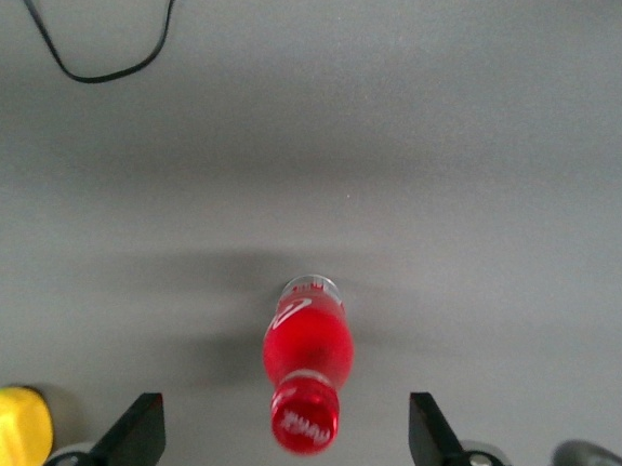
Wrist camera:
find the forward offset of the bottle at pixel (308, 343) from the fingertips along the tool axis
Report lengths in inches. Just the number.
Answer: 1.9
